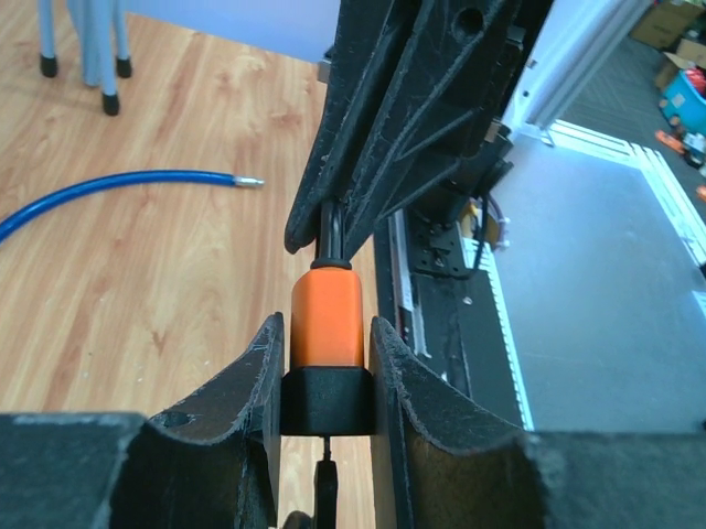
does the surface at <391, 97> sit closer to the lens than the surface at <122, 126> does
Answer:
yep
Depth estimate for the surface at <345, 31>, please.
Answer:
14 cm
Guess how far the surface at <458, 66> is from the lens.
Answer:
14 cm
